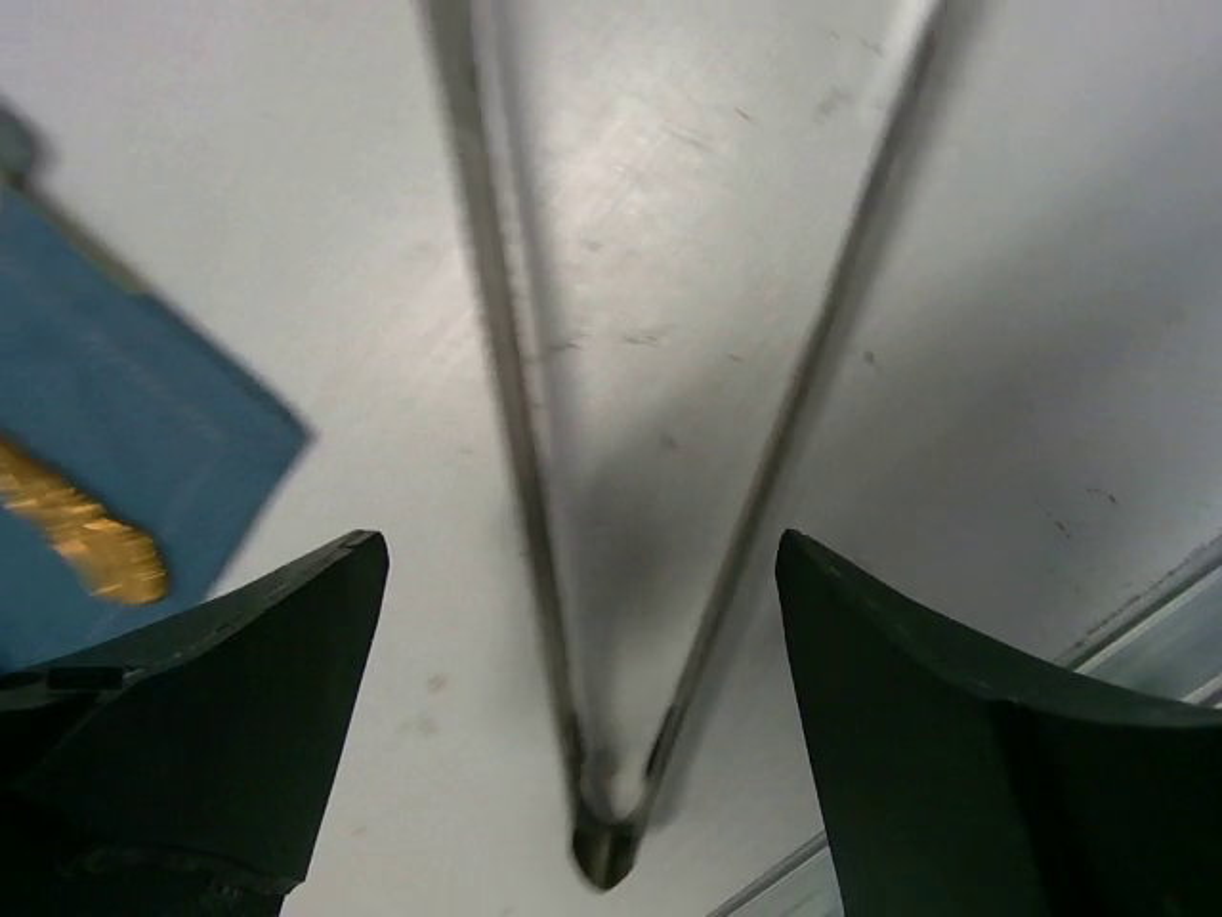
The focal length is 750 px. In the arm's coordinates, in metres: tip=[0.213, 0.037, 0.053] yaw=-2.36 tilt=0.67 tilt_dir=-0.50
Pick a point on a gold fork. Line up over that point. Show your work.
Gold fork: pixel (111, 554)
Where the gripper would land: (625, 492)
Error right in the image: about -0.158 m
Error up in the image: about -0.029 m
Image right, in the arm's axes = (cos(yaw), sin(yaw)) = (cos(-2.36), sin(-2.36)) = (-0.710, -0.704)
Image up, in the arm's axes = (-sin(yaw), cos(yaw)) = (0.704, -0.710)
Move = error right * image right + error up * image up = -0.158 * (-0.710, -0.704) + (-0.029) * (0.704, -0.710) = (0.092, 0.132) m
Goal = tip + move = (0.213, 0.037) + (0.092, 0.132) = (0.305, 0.169) m
Distance to move = sqrt(0.092^2 + 0.132^2) = 0.161 m
Lined up before moving (within 0.02 m)? 0.161 >= 0.02, so no
